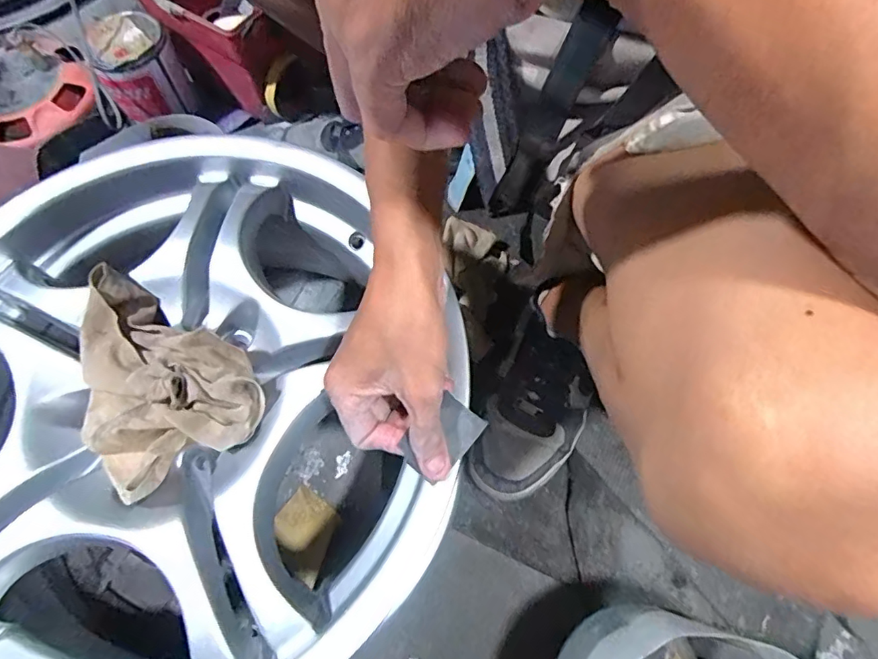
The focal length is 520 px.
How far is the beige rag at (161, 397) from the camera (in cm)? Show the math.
Opposite edges: (126, 274), (126, 504)
Physical span ~ 17.2 cm
Span in pixels = 504 - 274 = 230 px
Depth = focal length * physical span / span in pixels = 520 * 17.2 / 230 = 38.9 cm
